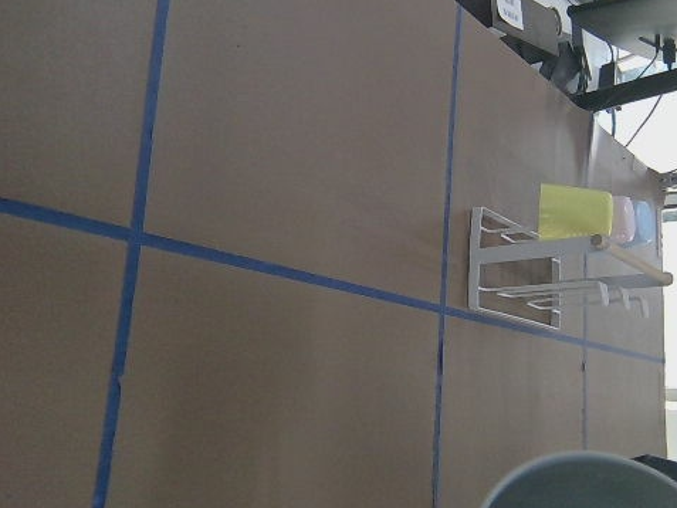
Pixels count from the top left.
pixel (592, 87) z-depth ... 54.4 inches
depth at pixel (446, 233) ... 31.3 inches
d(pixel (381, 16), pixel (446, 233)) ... 10.2 inches
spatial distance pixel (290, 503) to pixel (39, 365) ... 10.0 inches
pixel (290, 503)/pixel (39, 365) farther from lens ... pixel (290, 503)
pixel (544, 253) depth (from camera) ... 29.8 inches
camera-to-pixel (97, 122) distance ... 19.2 inches
